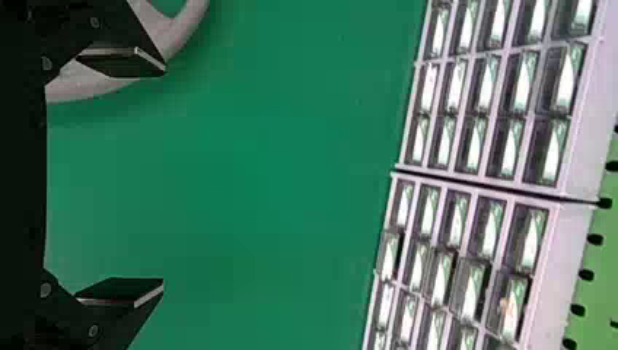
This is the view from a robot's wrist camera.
Let me know the depth of pixel (140, 236). [cm] Round it.
Answer: 30 cm
farther from camera: pixel (384, 298) than pixel (506, 63)? Answer yes or no.
Answer: yes
How far is pixel (346, 131) from me, looking through this camera, in cm? Round it.
Answer: 43 cm
Does pixel (523, 209) fall at a range of less than 20 cm from the camera? Answer yes or no.
Answer: no
which one closer to camera, pixel (258, 50) or pixel (303, 159)?
Answer: pixel (258, 50)
I'd like to know the distance between pixel (140, 236) and pixel (258, 50). [cm] Round it.
Answer: 23 cm
